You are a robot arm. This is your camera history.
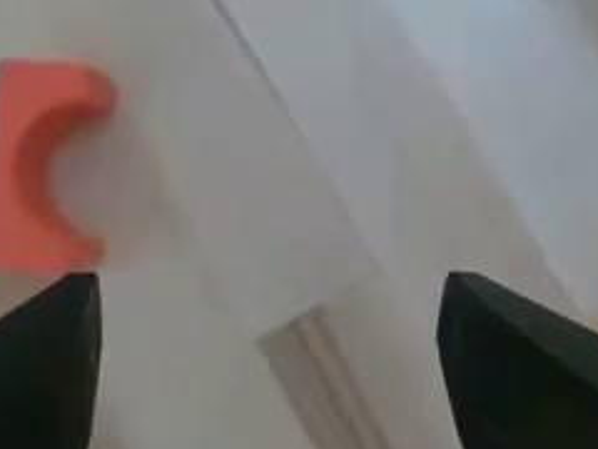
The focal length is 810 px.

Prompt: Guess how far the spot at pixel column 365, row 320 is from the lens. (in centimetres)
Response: approx. 25.2 centimetres

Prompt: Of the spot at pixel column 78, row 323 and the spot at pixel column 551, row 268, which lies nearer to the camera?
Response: the spot at pixel column 78, row 323

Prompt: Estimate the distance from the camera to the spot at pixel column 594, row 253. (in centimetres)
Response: approx. 24.9 centimetres

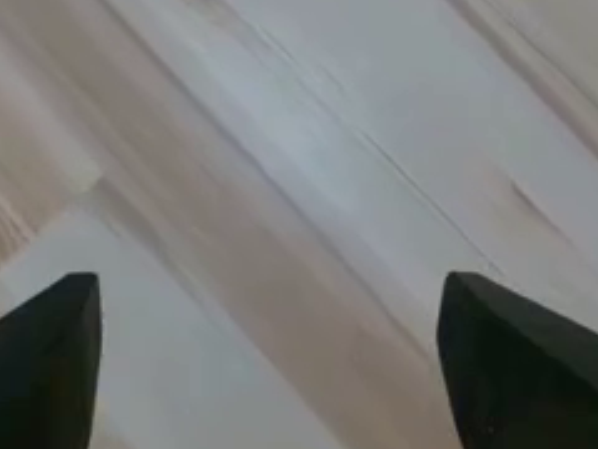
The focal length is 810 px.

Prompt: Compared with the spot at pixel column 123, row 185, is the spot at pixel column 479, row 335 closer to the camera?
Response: yes

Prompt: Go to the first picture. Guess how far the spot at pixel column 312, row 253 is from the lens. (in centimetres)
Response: approx. 25.2 centimetres

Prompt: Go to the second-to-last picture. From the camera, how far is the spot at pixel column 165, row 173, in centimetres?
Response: approx. 25.4 centimetres

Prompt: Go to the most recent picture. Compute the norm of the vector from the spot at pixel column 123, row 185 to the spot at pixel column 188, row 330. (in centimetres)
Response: approx. 4.6 centimetres

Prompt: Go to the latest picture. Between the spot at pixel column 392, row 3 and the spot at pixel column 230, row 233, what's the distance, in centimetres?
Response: approx. 8.6 centimetres

